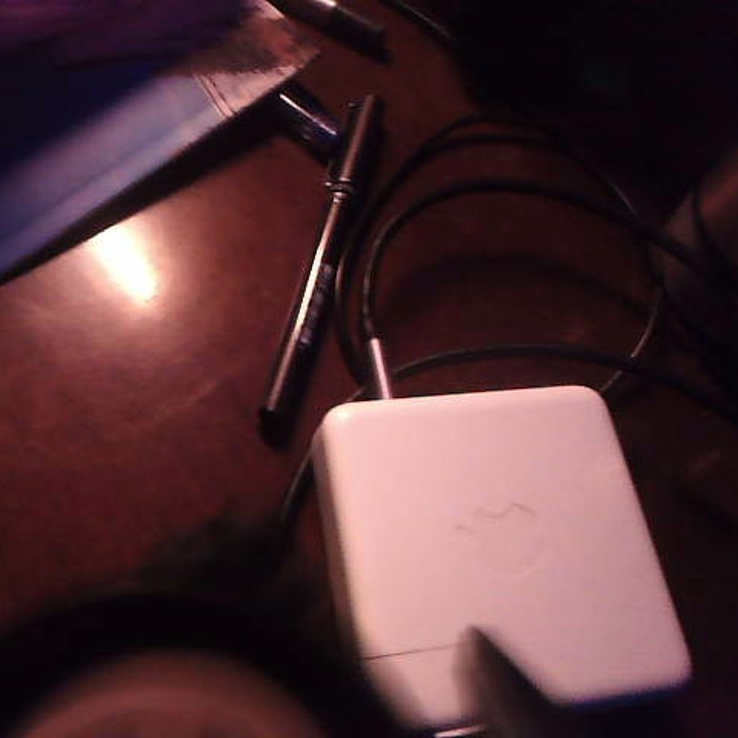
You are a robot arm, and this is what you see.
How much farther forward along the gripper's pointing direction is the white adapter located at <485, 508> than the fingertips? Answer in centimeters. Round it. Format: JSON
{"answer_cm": 7}
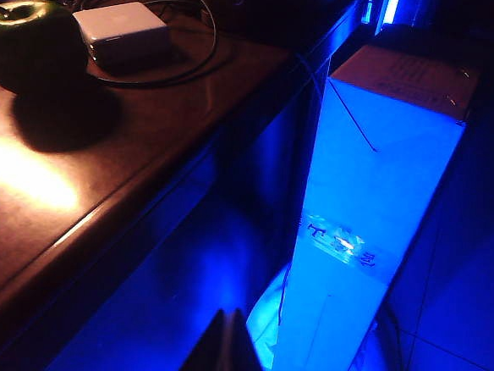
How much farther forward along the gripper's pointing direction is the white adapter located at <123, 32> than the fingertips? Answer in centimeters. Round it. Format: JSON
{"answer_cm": 33}
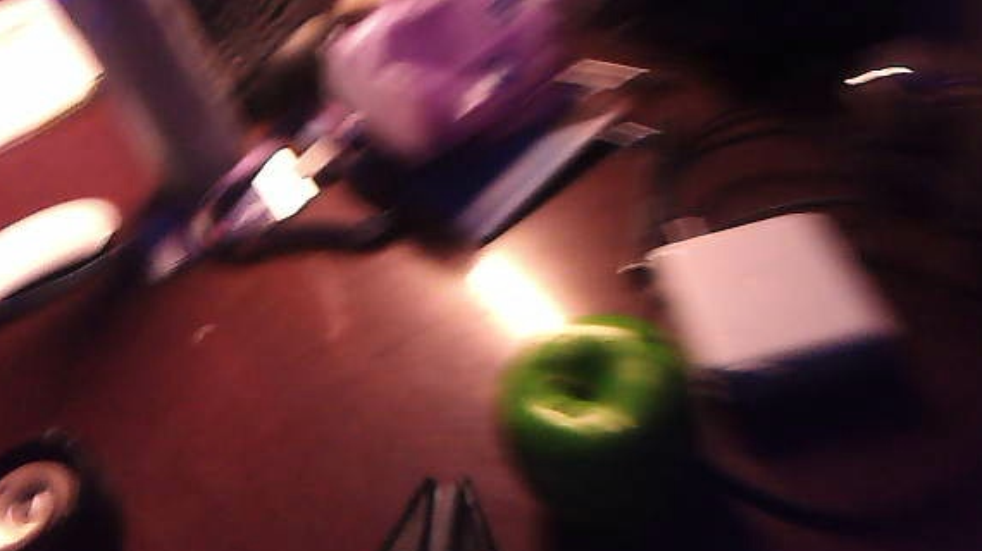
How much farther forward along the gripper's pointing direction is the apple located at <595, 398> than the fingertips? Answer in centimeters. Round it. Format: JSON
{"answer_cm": 14}
